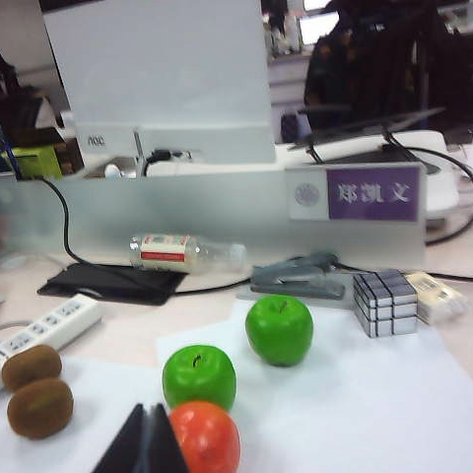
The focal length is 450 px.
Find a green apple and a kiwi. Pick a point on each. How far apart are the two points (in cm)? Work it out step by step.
Green apple: at (198, 373), depth ≈ 45.6 cm
Kiwi: at (40, 408), depth ≈ 49.3 cm
Gap in the image plane ≈ 17.8 cm
Depth gap = 49.3 − 45.6 = 3.7 cm
Distance = √(gap in the image plane² + depth gap²) = √(17.8² + 3.7²) = 18.2 cm
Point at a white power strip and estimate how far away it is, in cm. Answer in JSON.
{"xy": [73, 315], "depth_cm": 66.6}
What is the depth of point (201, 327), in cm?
64.1
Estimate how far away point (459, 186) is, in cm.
90.2
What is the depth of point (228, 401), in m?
0.465
